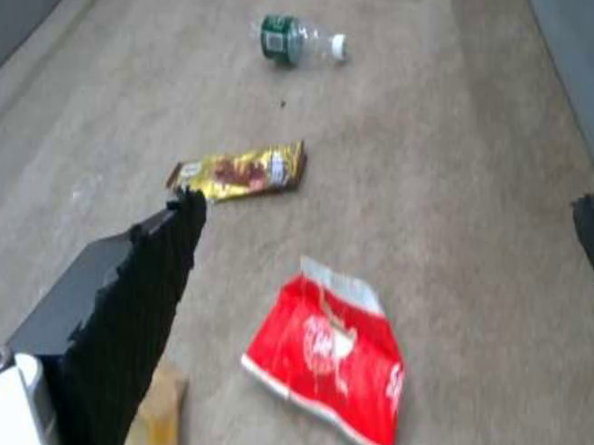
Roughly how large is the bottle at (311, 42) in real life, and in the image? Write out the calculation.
True size ≈ 15.2 cm
Edge pixels: (260, 38), (346, 45)
Size in the image = sqrt((346 - 260)^2 + (45 - 38)^2) = 86 px
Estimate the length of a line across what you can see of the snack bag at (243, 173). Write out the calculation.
True size ≈ 20.9 cm
Edge pixels: (166, 186), (303, 164)
Size in the image = sqrt((303 - 166)^2 + (186 - 164)^2) = 139 px
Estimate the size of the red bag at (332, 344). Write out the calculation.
True size ≈ 14.8 cm
Edge pixels: (273, 307), (402, 389)
Size in the image = sqrt((402 - 273)^2 + (389 - 307)^2) = 153 px
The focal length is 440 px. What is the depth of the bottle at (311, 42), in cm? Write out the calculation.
Depth = focal length * true size / size in the image = 440 * 15.2 / 86 = 77.8 cm
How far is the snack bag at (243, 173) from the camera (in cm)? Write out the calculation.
Depth = focal length * true size / size in the image = 440 * 20.9 / 139 = 66.2 cm
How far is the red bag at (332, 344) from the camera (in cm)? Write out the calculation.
Depth = focal length * true size / size in the image = 440 * 14.8 / 153 = 42.6 cm
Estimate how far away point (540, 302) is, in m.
0.427
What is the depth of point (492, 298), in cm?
44.0
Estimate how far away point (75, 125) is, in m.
0.843
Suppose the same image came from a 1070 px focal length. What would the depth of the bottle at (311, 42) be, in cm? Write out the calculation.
Depth = focal length * true size / size in the image = 1070 * 15.2 / 86 = 189.1 cm
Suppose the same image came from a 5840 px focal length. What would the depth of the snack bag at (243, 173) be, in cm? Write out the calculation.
Depth = focal length * true size / size in the image = 5840 * 20.9 / 139 = 878.1 cm
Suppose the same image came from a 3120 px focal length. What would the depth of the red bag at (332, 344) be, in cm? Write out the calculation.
Depth = focal length * true size / size in the image = 3120 * 14.8 / 153 = 301.8 cm
